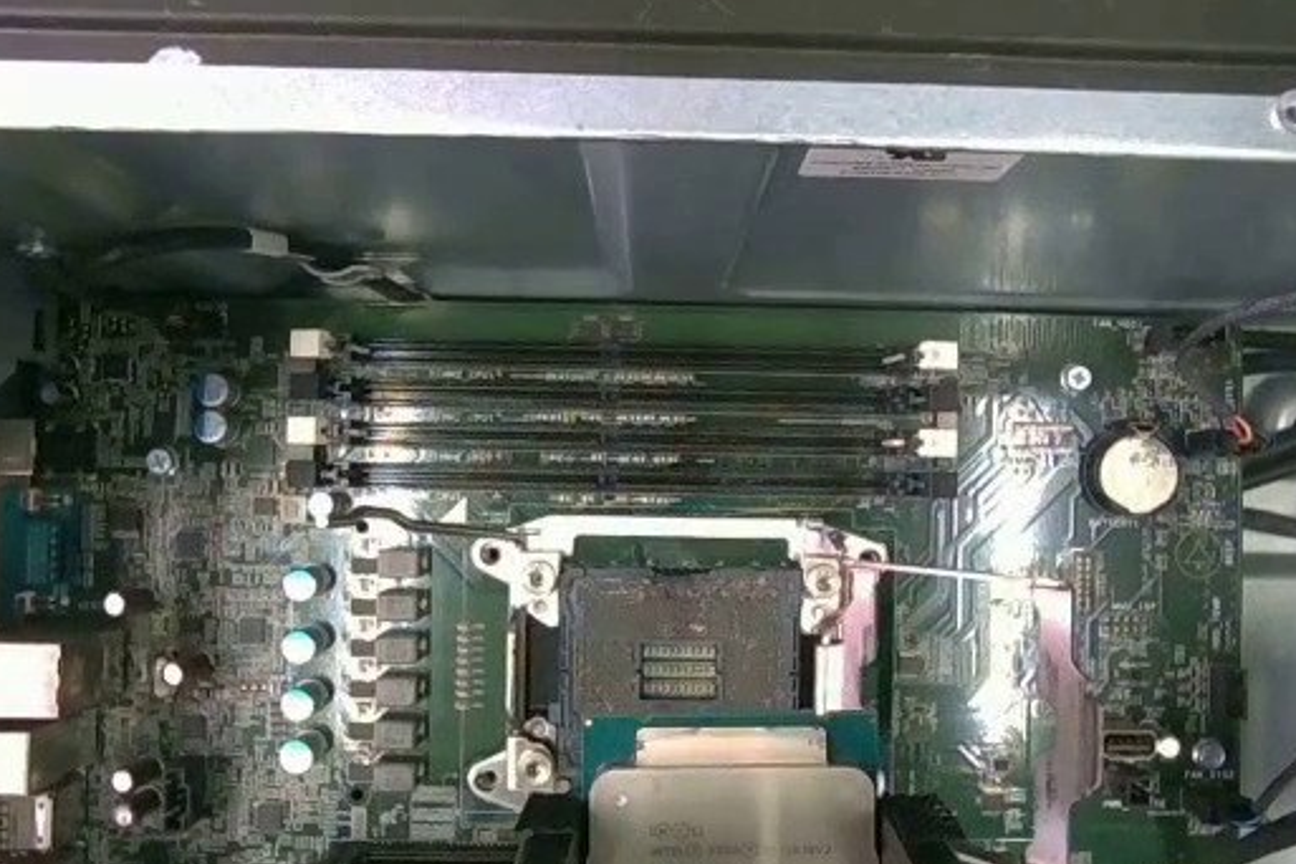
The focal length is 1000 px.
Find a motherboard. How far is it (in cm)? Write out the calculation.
Pixel: (352, 564)
Edges: (54, 664), (1239, 664)
Size in pixels = 1239 - 54 = 1185 px
Actual size ≈ 28.4 cm
Distance = focal length * actual size / size in pixels = 1000 * 28.4 / 1185 = 24.0 cm
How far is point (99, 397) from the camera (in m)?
0.25
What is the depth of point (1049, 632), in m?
0.25
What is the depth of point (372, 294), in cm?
24.5
